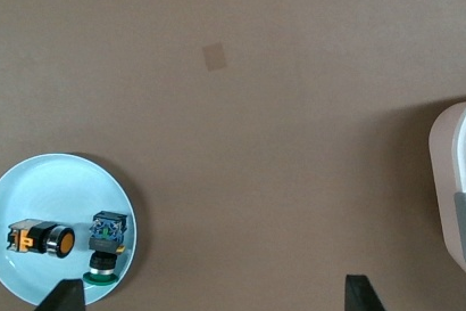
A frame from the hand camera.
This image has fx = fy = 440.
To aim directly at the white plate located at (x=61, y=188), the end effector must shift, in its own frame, down.
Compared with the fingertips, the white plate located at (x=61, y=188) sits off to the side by 21.1 centimeters to the left.
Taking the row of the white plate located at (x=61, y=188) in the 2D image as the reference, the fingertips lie below it.
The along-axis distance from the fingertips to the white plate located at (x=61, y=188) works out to 35.9 centimeters.
